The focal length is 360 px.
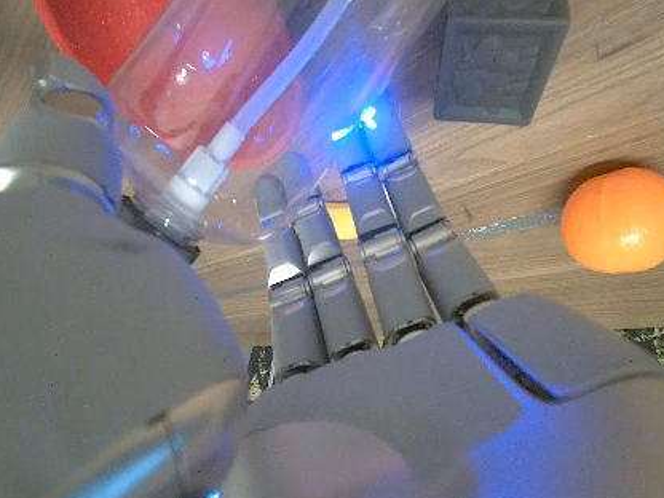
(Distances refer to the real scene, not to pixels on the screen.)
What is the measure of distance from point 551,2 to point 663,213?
0.534 feet

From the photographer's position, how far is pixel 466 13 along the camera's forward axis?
0.17m

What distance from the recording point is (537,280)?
417mm

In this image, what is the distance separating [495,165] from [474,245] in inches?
4.44

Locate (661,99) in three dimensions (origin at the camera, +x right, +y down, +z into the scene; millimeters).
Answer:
(212, -88, 227)

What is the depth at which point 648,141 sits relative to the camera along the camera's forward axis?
251 mm

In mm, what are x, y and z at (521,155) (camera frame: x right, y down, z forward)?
(152, -68, 286)

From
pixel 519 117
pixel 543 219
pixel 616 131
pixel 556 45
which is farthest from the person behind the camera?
pixel 543 219

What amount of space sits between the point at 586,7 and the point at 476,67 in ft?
0.25

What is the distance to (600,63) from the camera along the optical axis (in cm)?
22.0

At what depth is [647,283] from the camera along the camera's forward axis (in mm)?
375

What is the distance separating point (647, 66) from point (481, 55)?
0.397 ft

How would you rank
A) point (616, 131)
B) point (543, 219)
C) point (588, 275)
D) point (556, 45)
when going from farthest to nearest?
point (588, 275) → point (543, 219) → point (616, 131) → point (556, 45)

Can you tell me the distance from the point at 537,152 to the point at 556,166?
23 mm

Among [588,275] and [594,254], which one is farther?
[588,275]

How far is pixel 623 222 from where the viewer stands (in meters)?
0.24

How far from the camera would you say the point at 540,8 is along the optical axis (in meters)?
0.17

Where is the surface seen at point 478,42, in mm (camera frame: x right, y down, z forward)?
(72, -93, 178)

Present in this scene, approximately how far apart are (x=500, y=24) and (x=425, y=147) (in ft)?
0.44

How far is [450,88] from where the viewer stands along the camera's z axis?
0.657ft

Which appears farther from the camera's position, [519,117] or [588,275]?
[588,275]

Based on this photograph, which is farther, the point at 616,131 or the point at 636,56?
the point at 616,131

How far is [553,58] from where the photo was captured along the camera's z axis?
0.17 meters
